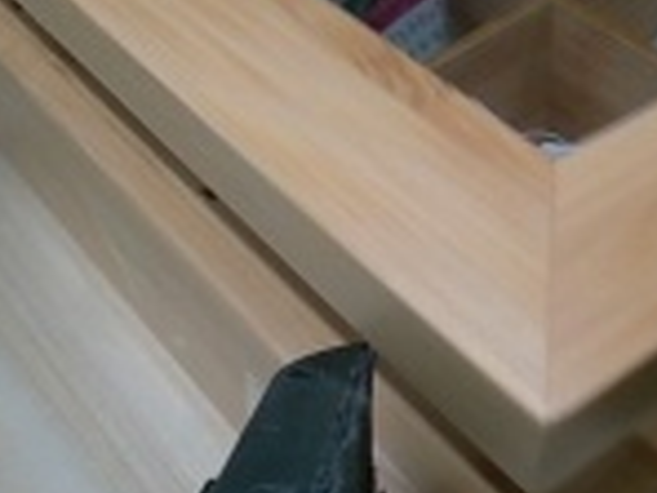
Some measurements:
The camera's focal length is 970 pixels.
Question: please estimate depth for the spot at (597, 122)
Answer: About 0.173 meters

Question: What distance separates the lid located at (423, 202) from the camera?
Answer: About 0.097 meters

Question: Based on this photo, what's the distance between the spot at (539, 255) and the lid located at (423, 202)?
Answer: About 0.013 meters

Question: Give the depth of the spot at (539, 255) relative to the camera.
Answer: About 0.091 meters

